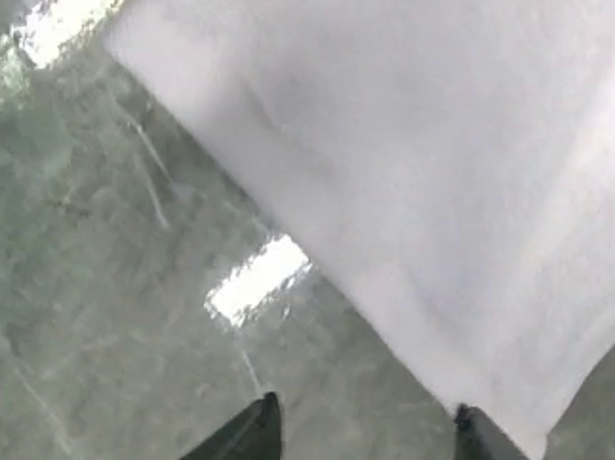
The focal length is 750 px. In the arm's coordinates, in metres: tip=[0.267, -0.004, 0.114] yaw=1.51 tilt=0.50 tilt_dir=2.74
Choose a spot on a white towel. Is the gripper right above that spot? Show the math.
White towel: at (520, 97)
Where the gripper would land: (324, 256)
Error right in the picture: about 0.063 m
Error up in the picture: about 0.050 m
Picture right, in the arm's axes = (cos(yaw), sin(yaw)) = (cos(1.51), sin(1.51)) = (0.061, 0.998)
Picture up, in the arm's axes = (-sin(yaw), cos(yaw)) = (-0.998, 0.061)
Move = error right * picture right + error up * picture up = 0.063 * (0.061, 0.998) + 0.050 * (-0.998, 0.061) = (-0.046, 0.066) m
Target = tip + move = (0.267, -0.004) + (-0.046, 0.066) = (0.221, 0.062) m
Distance to move = sqrt((-0.046)^2 + 0.066^2) = 0.080 m
Lined up (within 0.02 m)? 0.080 >= 0.02, so no
